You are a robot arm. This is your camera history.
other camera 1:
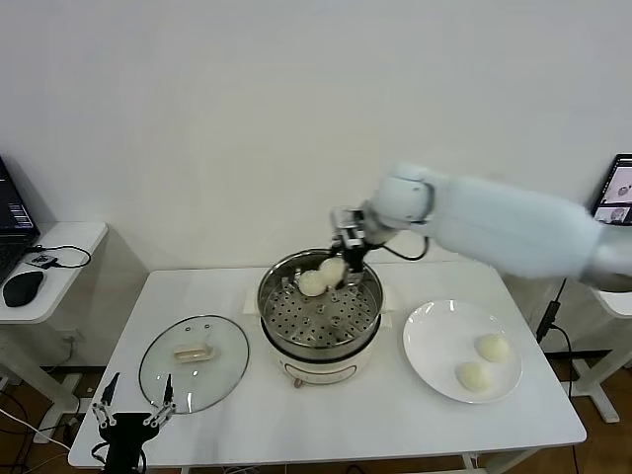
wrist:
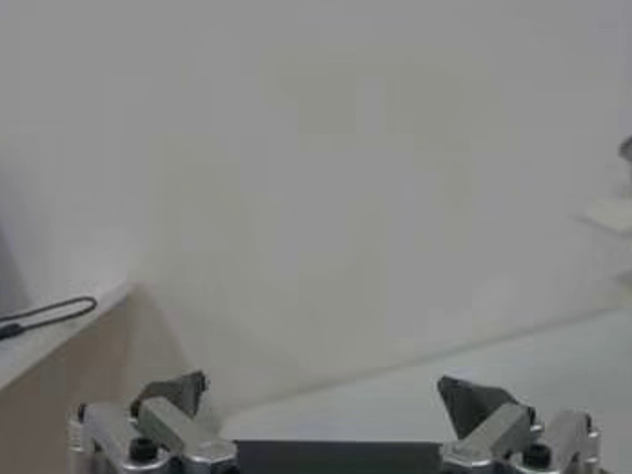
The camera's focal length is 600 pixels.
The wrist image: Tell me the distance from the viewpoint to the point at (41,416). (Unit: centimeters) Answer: About 79.1 centimeters.
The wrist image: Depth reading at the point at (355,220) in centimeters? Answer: About 70.1 centimeters.
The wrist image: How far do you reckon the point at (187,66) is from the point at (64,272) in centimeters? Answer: About 30.5 centimeters.
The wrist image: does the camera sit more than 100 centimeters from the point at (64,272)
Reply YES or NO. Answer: NO.
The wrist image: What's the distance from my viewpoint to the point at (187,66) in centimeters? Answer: About 68.7 centimeters.
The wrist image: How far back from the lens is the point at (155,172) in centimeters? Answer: About 71.5 centimeters.
